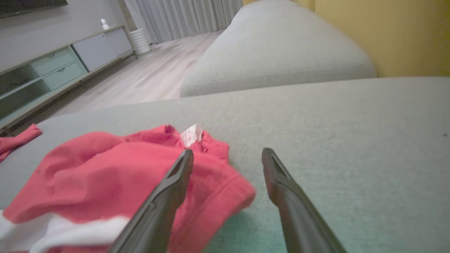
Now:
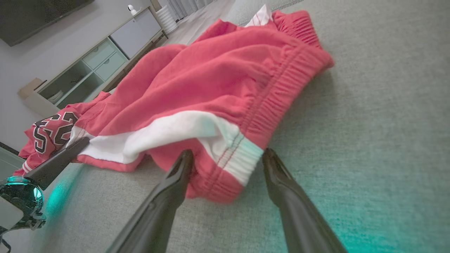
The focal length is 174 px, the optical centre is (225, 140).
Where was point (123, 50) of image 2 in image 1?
[84, 61]
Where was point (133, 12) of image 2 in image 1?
[105, 26]
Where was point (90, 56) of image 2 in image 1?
[43, 61]
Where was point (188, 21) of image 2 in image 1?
[161, 48]
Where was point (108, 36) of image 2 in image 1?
[70, 44]
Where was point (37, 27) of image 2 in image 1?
out of view
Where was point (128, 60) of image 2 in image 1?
[88, 73]
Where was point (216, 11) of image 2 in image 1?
[190, 46]
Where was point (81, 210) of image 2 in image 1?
out of view
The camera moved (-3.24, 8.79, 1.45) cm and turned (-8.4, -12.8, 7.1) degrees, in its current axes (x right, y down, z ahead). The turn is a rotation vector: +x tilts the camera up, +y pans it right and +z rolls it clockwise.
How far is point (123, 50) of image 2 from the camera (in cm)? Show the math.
In image 1: (84, 61)
Lens distortion: small
With the camera's turn undone = (84, 61) rotated by (8.4, 12.8, -7.1) degrees = (124, 57)
Disparity in y = 57 − 50 = 7 px, too small to triangulate
Depth ≈ 206.6 cm
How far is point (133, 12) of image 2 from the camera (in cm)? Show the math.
In image 1: (105, 26)
Lens distortion: too large to triangulate
Depth ≈ 238.3 cm
